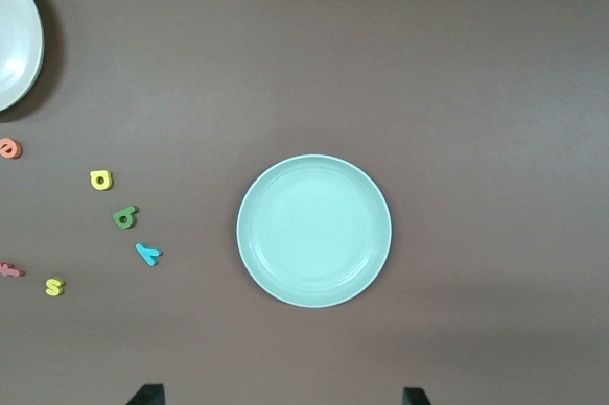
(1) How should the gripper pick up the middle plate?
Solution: Grip it gently by the rim.
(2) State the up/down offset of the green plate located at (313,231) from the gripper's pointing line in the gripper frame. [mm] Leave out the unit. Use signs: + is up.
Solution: 40
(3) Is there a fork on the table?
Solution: No, there is no fork in view.
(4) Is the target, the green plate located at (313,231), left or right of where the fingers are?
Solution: right
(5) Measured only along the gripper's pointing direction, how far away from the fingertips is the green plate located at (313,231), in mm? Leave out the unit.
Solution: 382
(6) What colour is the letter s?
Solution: The letter s is yellow.
